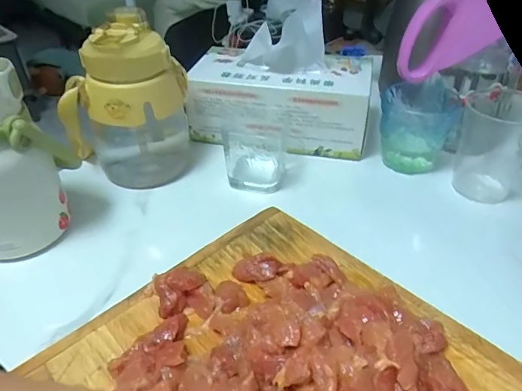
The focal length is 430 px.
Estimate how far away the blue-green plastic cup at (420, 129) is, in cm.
51.9
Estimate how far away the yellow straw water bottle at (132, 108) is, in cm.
49.0
